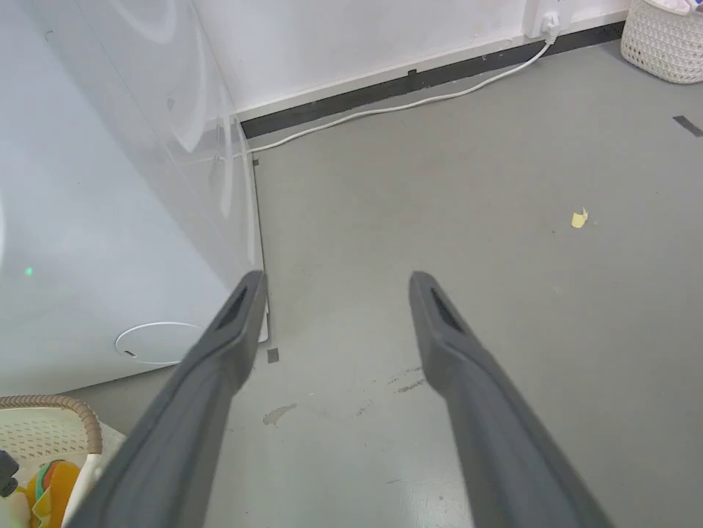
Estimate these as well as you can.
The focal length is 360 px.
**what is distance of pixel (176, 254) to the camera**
12.2 inches

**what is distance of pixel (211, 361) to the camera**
3.0 inches

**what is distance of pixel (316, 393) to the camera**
18.5 inches

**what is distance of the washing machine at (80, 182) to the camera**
9.2 inches

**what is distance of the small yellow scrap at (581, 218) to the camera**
22.6 inches

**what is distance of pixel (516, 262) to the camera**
21.5 inches

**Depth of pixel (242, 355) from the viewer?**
3.3 inches

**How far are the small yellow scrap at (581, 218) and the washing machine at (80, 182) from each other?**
25.3 inches

